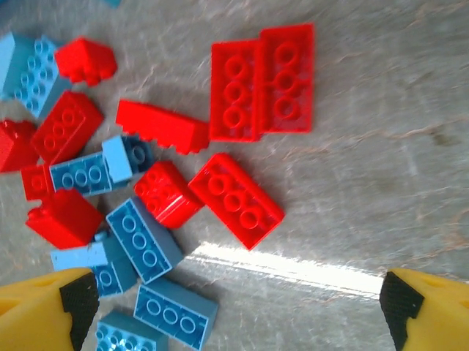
<question>Assuming x increases rightward, does the light blue lego located at (x=152, y=250) have a larger x-coordinate than the image's centre pixel?</question>
<answer>no</answer>
<question>If this photo were cut into a left photo and a right photo, which one, right or left, would the light blue lego located at (x=152, y=250) mostly fit into?</question>
<answer>left</answer>
